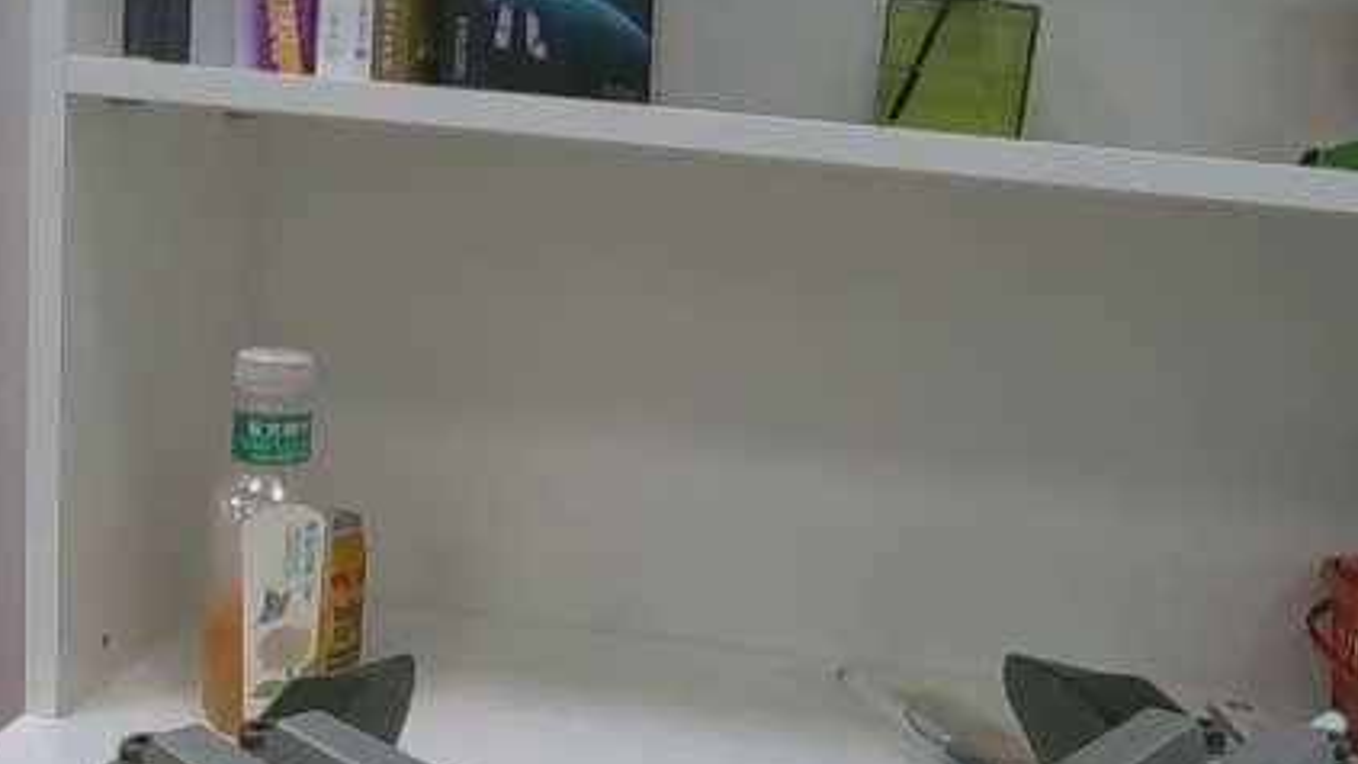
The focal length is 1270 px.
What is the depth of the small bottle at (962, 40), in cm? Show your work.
Actual span ≈ 8.4 cm
Edges: (884, 31), (1030, 49)
Span in the image = √((1030 − 884)² + (49 − 31)²) = 147 px
Distance = focal length × actual span / span in the image = 1270 × 8.4 / 147 = 72.6 cm
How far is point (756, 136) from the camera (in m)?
0.530
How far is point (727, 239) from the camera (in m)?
0.797
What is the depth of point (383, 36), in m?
0.611
